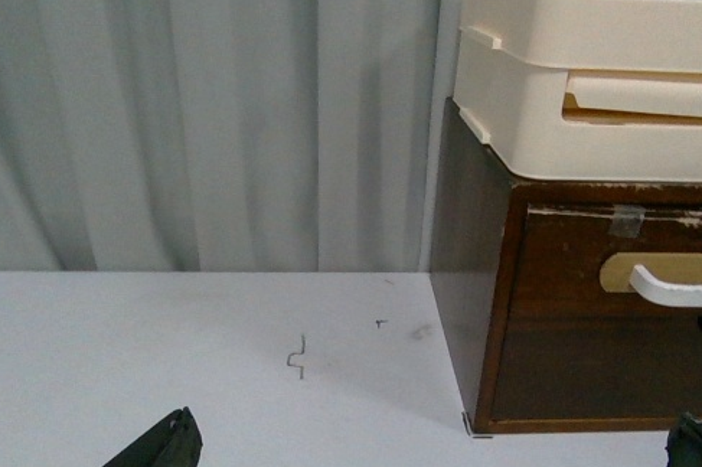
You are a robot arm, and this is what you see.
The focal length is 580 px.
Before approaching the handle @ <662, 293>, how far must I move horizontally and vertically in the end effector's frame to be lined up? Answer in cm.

It's 17.8 cm to the right and 11.1 cm down in the gripper's frame.

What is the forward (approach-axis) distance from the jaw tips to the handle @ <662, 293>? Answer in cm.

23.7 cm or so.

